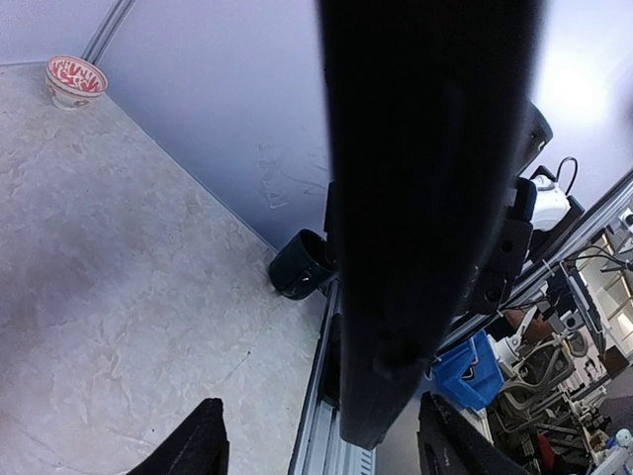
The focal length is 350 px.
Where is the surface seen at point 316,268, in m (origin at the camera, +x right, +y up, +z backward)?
(-0.001, -0.046, -0.523)

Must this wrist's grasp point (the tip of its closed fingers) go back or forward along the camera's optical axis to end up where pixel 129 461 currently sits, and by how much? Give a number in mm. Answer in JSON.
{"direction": "forward", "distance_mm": 124}

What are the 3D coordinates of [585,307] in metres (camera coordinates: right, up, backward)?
(0.526, -0.136, -0.539)

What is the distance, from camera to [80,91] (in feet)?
1.31

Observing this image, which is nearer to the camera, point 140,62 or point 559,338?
point 140,62

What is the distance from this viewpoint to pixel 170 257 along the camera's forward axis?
0.43 meters

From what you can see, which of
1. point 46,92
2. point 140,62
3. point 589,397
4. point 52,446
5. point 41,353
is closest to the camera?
point 52,446

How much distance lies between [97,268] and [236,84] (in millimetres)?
427

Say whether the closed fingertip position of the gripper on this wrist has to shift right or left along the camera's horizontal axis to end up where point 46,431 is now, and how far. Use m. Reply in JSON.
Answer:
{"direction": "left", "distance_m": 0.210}

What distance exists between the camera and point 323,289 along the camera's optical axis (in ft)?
2.14

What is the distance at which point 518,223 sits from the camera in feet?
0.47

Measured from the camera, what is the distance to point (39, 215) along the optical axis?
301mm

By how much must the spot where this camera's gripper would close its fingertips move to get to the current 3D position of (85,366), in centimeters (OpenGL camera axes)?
(-20.8, -6.3, -15.4)

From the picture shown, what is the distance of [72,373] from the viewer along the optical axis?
23.4 cm

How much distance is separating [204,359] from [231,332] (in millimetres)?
66

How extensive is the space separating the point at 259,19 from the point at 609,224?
0.82 metres

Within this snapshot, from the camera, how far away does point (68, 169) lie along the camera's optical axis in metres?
0.37

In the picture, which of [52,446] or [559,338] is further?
[559,338]

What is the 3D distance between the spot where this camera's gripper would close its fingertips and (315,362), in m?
0.42

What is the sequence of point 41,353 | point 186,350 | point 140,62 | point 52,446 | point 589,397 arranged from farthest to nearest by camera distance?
point 589,397 > point 140,62 > point 186,350 > point 41,353 > point 52,446

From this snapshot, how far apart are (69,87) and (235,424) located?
49.6 centimetres

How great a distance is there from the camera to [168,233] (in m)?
0.45

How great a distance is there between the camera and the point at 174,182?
54.1 centimetres

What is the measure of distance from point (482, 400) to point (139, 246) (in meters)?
0.77

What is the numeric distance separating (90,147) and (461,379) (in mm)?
837

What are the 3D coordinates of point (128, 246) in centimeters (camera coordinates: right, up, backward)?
(-22.9, -1.0, -38.1)

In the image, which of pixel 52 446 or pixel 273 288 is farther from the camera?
pixel 273 288
